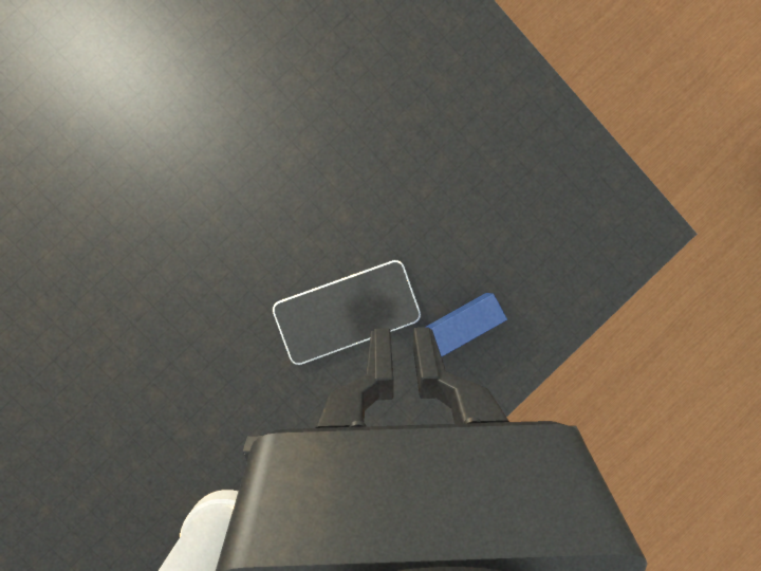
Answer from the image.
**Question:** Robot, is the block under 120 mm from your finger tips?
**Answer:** No.

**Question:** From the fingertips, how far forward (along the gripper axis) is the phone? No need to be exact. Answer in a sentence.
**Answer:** The phone lies ahead of the gripper tips, along the gripper axis, by 206 mm.

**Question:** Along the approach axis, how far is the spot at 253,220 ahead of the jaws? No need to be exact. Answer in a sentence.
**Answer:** Projected onto the approach axis, the distance from the fingertips to the spot at 253,220 comes to 270 mm.

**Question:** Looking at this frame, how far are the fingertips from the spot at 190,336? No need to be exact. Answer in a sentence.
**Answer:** The spot at 190,336 is located 344 mm from the end effector's fingertips.

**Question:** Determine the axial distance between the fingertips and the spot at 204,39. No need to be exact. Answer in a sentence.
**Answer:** Looking down the gripper's axis, the fingertips are behind the spot at 204,39 by 382 mm.

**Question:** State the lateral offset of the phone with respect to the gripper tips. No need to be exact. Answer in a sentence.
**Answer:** Seen from the wrist camera, the phone is offset from the fingertips by 44 mm left.

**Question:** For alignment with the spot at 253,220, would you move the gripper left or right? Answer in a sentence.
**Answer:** With respect to the fingers, the spot at 253,220 is located on the left.

